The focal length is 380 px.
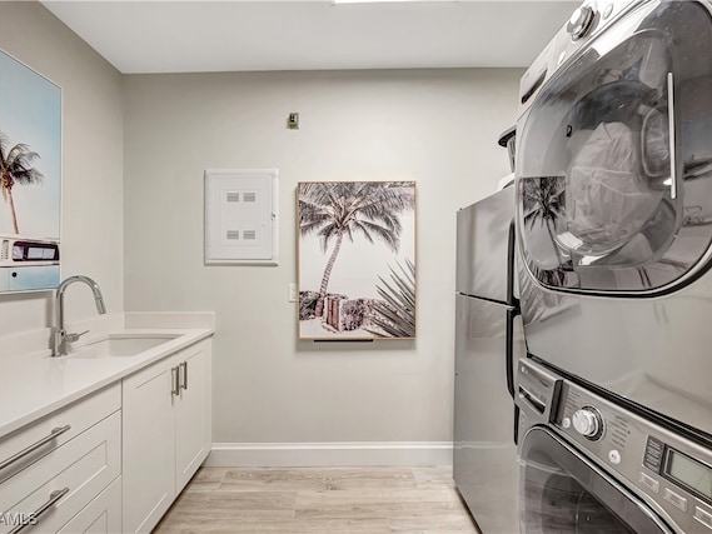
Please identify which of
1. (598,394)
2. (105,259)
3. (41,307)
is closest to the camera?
(598,394)

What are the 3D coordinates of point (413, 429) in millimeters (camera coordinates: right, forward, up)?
(373, 2470, -1059)

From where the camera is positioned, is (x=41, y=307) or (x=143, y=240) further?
(x=143, y=240)

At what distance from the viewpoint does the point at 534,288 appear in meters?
1.11

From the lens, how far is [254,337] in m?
2.48

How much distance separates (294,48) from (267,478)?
258cm

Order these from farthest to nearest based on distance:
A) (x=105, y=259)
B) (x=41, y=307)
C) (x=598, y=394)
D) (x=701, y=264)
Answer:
1. (x=105, y=259)
2. (x=41, y=307)
3. (x=598, y=394)
4. (x=701, y=264)

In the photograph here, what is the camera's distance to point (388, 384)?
2.47 meters

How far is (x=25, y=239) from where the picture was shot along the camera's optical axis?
1.69 metres

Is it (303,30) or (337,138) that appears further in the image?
(337,138)

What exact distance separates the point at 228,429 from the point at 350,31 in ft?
8.26

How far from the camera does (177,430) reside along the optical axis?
1965 mm

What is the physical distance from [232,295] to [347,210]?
0.94 m

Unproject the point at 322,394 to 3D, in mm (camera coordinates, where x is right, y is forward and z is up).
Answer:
(-223, 2474, -834)

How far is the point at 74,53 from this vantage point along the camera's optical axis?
80.5 inches

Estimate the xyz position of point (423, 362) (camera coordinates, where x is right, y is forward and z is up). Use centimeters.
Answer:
(44, 247, -62)

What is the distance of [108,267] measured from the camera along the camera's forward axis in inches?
92.0

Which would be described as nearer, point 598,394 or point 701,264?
point 701,264

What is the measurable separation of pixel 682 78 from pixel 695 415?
540mm

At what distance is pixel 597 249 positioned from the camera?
2.66ft

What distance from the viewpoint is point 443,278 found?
2.48 meters

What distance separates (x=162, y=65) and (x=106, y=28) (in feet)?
1.25

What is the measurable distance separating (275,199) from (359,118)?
0.76 m
